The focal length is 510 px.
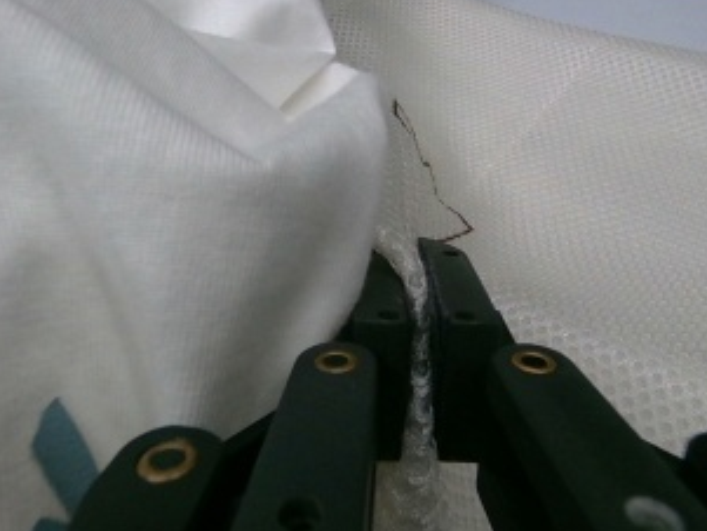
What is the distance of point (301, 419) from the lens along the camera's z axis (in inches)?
2.41

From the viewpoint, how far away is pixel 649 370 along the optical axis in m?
0.124

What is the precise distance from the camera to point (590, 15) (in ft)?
0.964

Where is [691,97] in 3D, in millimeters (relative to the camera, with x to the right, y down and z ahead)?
(154, -77, 228)

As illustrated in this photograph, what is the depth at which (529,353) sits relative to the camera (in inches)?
2.83

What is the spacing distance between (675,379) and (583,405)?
3.09 inches

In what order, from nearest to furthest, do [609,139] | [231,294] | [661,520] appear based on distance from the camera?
1. [661,520]
2. [231,294]
3. [609,139]

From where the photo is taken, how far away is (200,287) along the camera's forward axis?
0.325ft

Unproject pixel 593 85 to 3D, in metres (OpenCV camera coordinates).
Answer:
(0.118, -0.089, 0.249)

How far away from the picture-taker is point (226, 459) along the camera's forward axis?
61mm

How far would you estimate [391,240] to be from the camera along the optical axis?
106 millimetres

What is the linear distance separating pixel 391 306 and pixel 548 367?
27 millimetres

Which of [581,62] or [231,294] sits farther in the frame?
[581,62]

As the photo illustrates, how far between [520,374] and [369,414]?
2.1 centimetres

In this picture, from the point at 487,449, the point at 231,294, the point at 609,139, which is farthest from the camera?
the point at 609,139

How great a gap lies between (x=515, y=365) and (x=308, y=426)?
1.15 inches

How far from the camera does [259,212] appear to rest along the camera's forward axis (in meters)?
0.105

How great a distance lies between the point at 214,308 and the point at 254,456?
0.039 metres

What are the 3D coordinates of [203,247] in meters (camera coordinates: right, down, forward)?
(-0.030, -0.003, 0.101)

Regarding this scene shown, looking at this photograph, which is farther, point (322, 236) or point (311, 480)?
point (322, 236)

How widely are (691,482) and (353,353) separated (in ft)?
0.141

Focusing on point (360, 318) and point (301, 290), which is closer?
point (360, 318)

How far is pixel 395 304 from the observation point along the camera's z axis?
8.6 cm
